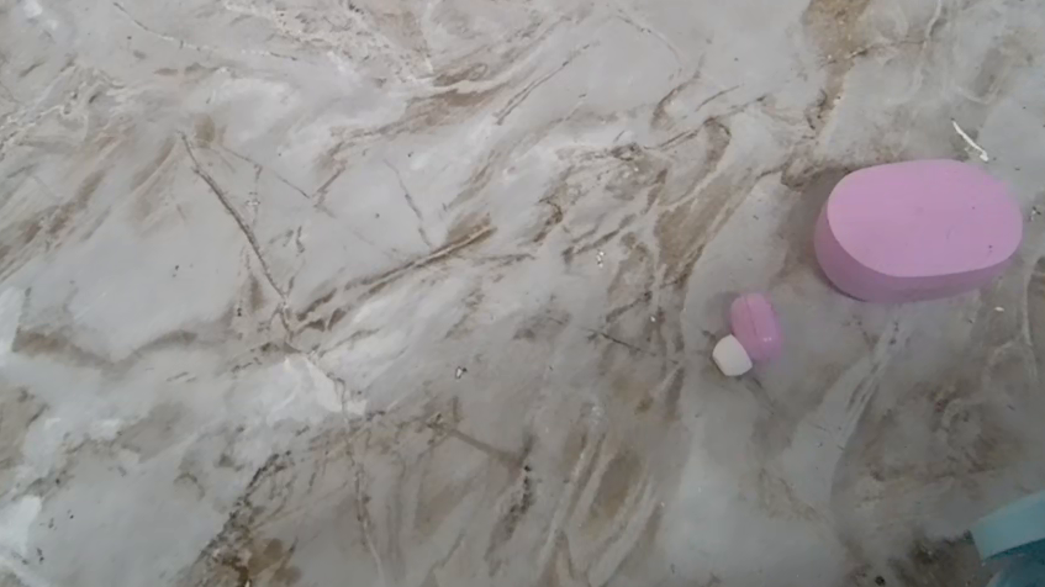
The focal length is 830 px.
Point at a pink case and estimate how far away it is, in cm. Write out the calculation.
Location: (923, 223)
Edges: (910, 162), (925, 298)
Size in the image = √((925 − 910)² + (298 − 162)²) = 137 px
Physical size ≈ 4.2 cm
Depth = focal length × physical size ÷ size in the image = 830 × 4.2 ÷ 137 = 25.4 cm
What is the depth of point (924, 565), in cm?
23.8
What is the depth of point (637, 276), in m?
0.29
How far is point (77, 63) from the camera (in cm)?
37.8
